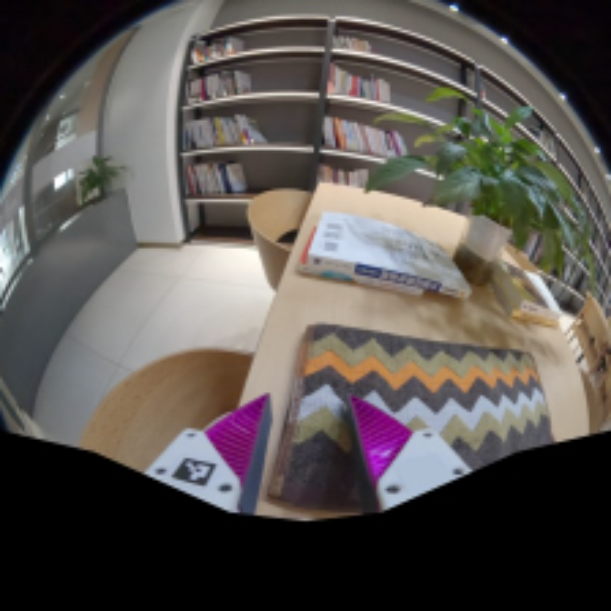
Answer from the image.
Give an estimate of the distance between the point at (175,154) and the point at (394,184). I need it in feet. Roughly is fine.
6 feet

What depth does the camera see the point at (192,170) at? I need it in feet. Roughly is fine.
5 feet

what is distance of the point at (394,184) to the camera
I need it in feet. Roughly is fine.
5 feet

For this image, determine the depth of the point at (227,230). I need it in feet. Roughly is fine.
7 feet

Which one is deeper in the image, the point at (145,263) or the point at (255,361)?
The point at (145,263)

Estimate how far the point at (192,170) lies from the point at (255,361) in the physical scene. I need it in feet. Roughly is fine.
6 feet

